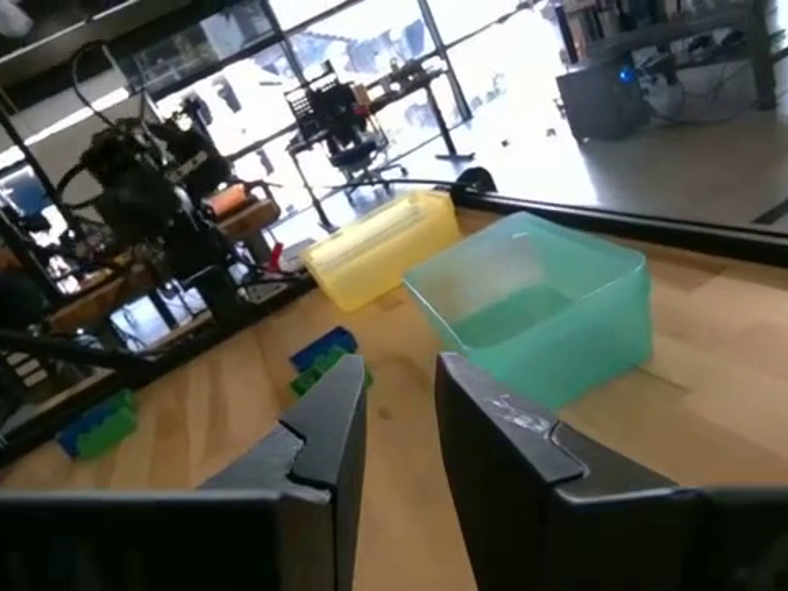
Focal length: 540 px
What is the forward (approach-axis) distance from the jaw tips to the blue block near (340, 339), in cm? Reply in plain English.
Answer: About 38.0 centimeters.
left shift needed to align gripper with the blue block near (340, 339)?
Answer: Yes
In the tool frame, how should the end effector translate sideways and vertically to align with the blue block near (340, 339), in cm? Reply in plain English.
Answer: Go 3.2 centimeters to the left and 17.1 centimeters down.
